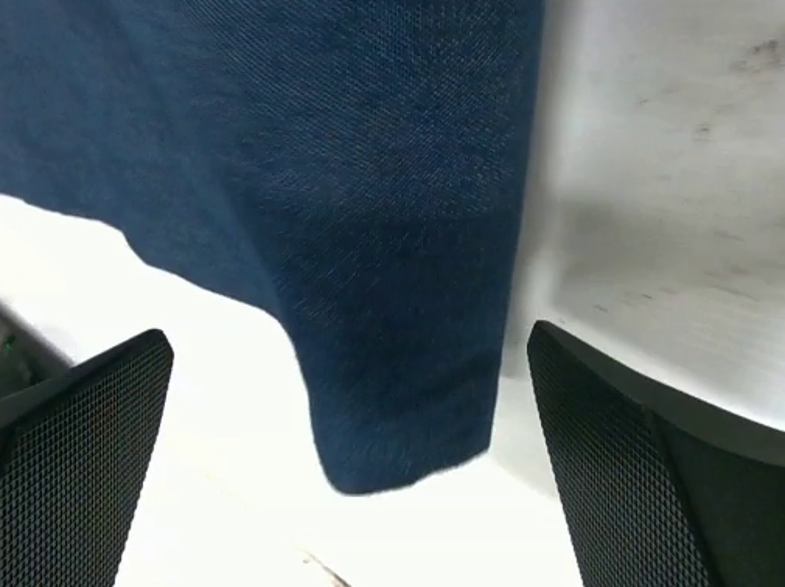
Sideways distance, fingertips to the denim at (325, 41) (centimeters)? Count left as positive. +0.4
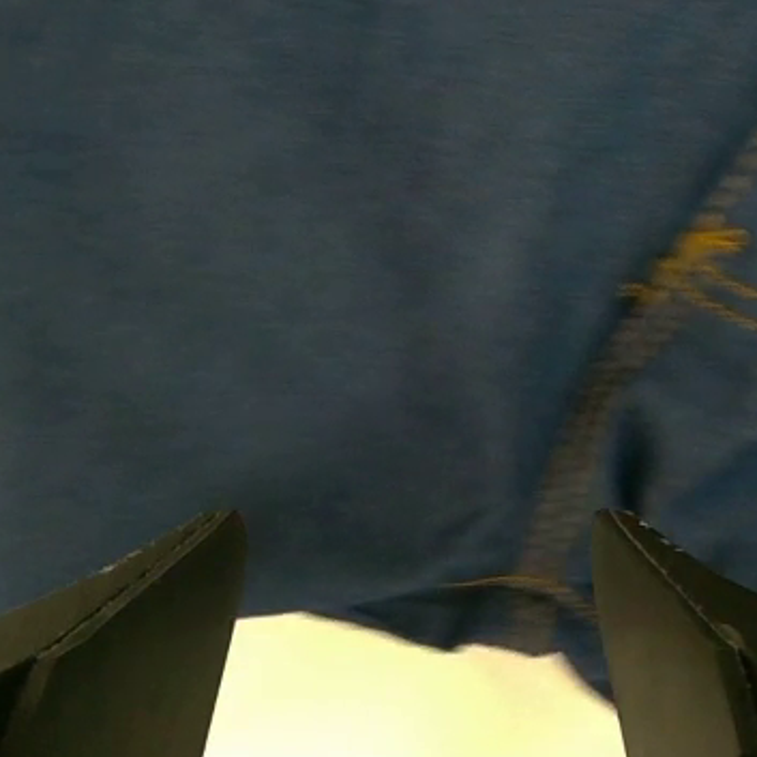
Sideways distance, fingertips to the denim at (408, 236) (centimeters)? Use signs: + is left. +0.3
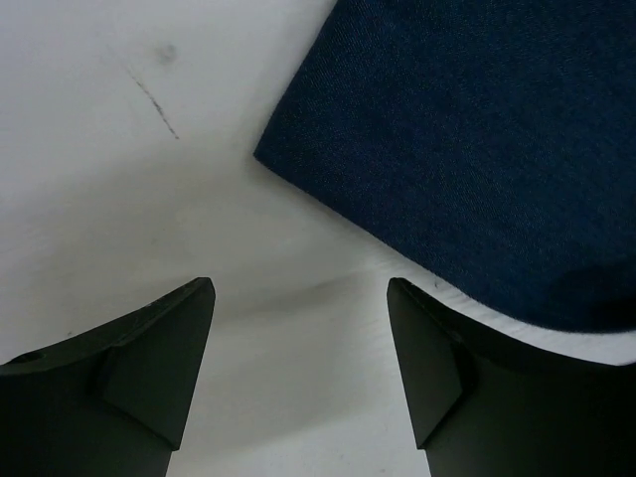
Sideways distance, fingertips to the denim at (464, 128) (centimeters)? Positive means left. -6.9
